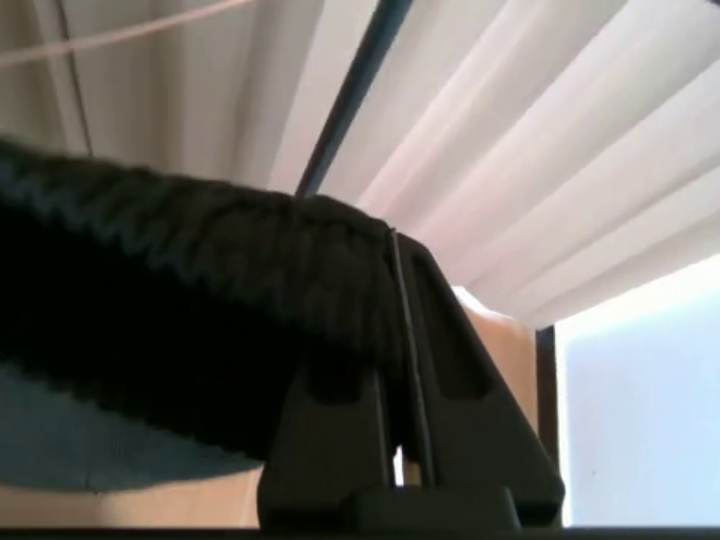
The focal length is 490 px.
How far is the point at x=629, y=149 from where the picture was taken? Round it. I'd estimate 91 cm.
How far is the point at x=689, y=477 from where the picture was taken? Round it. I'd estimate 106 cm.
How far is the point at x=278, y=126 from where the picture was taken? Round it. I'd estimate 96 cm.
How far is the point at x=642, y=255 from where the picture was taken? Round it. I'd estimate 121 cm.
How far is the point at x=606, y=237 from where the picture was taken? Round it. I'd estimate 117 cm.
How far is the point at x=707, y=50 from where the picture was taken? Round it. I'd estimate 72 cm.
